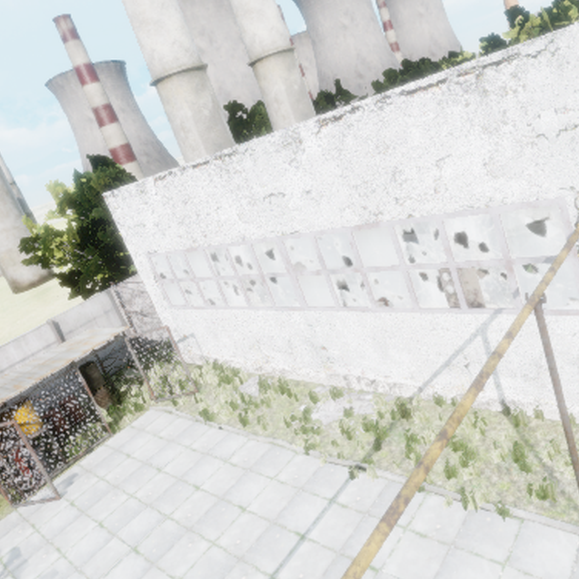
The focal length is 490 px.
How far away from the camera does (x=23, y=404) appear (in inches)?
668

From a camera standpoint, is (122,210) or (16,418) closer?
(16,418)

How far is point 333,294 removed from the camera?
46.1 feet

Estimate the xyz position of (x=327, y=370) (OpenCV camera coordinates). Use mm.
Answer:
(1239, 2504, 15853)

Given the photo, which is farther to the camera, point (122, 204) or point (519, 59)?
point (122, 204)

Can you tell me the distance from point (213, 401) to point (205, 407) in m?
0.49

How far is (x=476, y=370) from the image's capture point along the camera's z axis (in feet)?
38.9

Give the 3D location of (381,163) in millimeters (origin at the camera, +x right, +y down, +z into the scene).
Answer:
(2094, -2873, 10867)

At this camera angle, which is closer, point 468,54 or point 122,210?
point 122,210

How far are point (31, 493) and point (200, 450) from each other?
5.31 metres

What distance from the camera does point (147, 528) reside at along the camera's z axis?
13.1 meters

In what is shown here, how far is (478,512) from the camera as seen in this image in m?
9.74

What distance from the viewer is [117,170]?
26.1m

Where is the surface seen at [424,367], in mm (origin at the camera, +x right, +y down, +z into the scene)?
(3577, 2005, 12980)

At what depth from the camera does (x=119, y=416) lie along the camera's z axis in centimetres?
1943

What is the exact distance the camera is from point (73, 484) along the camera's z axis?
1654 cm

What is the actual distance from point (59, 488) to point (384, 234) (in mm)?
12930

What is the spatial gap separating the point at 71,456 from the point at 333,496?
10815 mm

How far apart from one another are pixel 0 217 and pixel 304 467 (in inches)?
2406

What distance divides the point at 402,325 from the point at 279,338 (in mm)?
5190

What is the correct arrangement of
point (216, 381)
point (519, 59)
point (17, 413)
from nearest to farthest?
point (519, 59) → point (17, 413) → point (216, 381)

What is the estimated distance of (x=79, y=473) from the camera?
17.0m

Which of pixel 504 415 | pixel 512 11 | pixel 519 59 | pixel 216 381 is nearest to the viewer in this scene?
pixel 519 59
